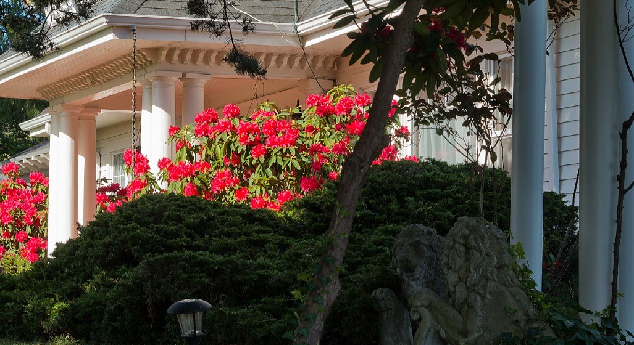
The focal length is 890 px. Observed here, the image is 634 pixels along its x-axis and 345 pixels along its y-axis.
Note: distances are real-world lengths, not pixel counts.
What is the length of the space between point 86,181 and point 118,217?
6.60 m

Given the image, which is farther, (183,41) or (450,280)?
(183,41)

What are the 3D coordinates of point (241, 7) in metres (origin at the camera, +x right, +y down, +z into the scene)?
(-1.04, -2.26, 12.04)

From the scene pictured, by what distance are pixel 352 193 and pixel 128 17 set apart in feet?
27.1

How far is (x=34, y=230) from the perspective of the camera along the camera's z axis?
15.8 metres

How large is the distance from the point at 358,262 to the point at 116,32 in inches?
196

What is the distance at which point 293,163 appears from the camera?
32.8ft

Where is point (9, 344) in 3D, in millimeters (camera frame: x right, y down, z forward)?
(-2819, 1583, 8042)

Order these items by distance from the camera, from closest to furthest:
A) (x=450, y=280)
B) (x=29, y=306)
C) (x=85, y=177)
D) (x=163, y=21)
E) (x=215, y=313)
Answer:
(x=450, y=280), (x=215, y=313), (x=29, y=306), (x=163, y=21), (x=85, y=177)

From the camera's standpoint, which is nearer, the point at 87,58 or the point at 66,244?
the point at 66,244

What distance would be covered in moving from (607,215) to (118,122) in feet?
53.9

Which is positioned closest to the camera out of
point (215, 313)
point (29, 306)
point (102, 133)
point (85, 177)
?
point (215, 313)

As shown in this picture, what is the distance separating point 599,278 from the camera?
4.96 metres

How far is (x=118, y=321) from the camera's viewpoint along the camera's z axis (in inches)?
312

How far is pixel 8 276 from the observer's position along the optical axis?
9.86 m

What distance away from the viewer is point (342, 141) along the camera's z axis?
9.99m

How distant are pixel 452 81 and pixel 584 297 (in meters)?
1.41

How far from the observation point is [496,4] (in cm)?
449

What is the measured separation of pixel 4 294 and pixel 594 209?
21.4 feet

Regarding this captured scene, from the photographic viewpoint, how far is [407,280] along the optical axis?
5.90 m

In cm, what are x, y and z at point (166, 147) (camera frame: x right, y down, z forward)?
(-199, -33, 1164)

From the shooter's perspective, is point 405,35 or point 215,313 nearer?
point 405,35

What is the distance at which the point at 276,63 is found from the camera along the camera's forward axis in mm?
12215
